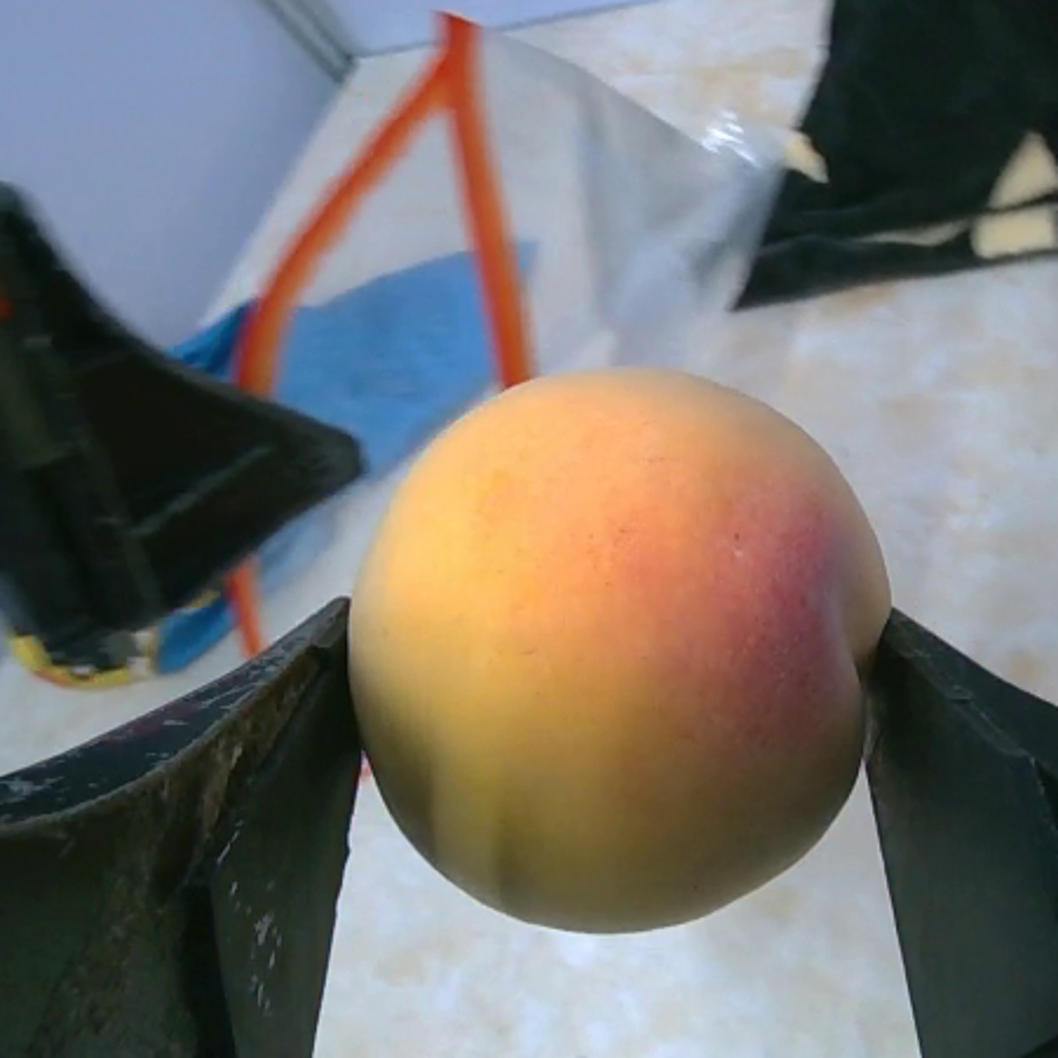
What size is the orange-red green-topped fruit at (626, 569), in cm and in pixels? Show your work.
Physical size ≈ 7.3 cm
Edges: (559, 928), (664, 372)
Apparent size = √((664 − 559)² + (928 − 372)²) = 566 px
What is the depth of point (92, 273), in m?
0.735
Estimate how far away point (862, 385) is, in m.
0.433
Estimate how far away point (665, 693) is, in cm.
10.5
